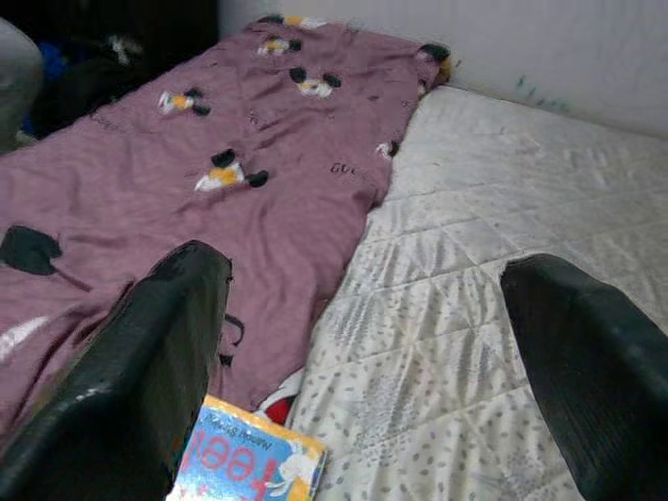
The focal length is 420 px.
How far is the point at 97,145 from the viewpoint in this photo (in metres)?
0.779

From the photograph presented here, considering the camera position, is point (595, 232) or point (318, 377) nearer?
point (318, 377)

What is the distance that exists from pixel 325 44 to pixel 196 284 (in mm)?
1286

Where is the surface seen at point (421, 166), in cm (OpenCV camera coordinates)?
(18.1, -16.8, 88.6)

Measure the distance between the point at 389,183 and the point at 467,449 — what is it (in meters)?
0.495

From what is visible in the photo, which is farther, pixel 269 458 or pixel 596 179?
pixel 596 179

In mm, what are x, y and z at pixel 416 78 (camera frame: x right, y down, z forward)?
(230, -467, 1178)

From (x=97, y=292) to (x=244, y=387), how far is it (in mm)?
174

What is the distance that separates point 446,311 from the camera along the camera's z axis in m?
0.586

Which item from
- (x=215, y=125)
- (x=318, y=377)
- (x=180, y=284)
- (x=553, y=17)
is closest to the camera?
(x=180, y=284)

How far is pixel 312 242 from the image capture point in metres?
0.616

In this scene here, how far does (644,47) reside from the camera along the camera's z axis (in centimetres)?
110.0

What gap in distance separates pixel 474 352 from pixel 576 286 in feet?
1.637

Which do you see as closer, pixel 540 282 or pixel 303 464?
pixel 540 282

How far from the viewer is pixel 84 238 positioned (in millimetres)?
583

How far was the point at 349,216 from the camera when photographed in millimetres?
688

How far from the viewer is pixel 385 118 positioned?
0.992m

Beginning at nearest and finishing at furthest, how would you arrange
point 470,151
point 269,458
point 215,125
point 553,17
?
point 269,458
point 215,125
point 470,151
point 553,17

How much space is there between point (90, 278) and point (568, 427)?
56.8 centimetres

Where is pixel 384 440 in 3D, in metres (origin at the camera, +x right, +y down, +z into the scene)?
(0.052, 0.199, 0.439)

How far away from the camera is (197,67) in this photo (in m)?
1.075

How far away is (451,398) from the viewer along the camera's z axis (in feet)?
1.593

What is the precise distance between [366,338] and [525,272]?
0.456 m
